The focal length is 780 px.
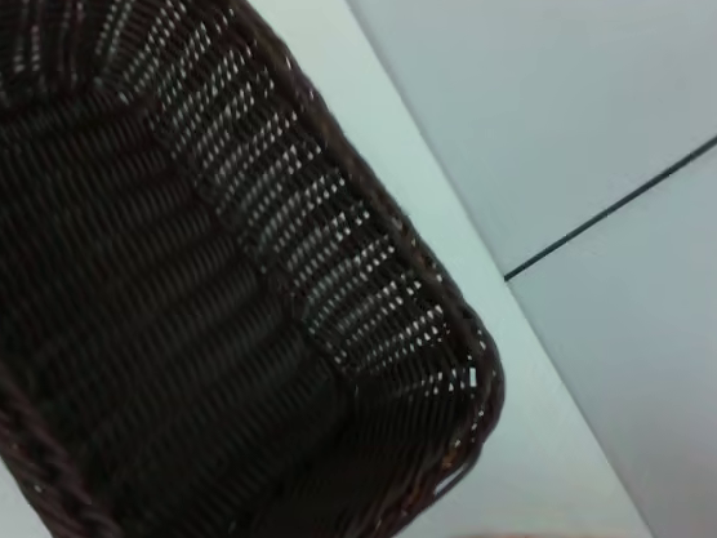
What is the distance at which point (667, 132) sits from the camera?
440 millimetres

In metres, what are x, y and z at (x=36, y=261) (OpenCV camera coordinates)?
(-0.151, -0.004, 0.371)

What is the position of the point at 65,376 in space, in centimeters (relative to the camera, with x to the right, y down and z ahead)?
(-13.2, 4.8, 35.6)

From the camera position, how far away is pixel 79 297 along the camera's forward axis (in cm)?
37.5

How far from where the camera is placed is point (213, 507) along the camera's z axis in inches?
14.39

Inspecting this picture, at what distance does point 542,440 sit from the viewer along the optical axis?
1.630 feet

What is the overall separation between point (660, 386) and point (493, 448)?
0.11m

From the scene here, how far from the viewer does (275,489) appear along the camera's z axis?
15.13 inches

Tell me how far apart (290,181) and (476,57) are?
0.17 m

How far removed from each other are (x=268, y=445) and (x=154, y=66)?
20.9 centimetres

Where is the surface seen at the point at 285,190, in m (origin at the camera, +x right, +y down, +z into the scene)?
(-0.039, -0.042, 0.422)

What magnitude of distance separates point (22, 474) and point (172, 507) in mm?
96

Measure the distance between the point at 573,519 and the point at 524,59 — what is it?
286 millimetres

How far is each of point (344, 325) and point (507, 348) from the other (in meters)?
0.14

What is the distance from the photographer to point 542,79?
48.5cm

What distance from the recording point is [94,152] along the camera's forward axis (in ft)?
1.35

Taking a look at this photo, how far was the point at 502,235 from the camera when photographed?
53.9cm

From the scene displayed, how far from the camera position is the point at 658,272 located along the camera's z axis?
0.46 meters
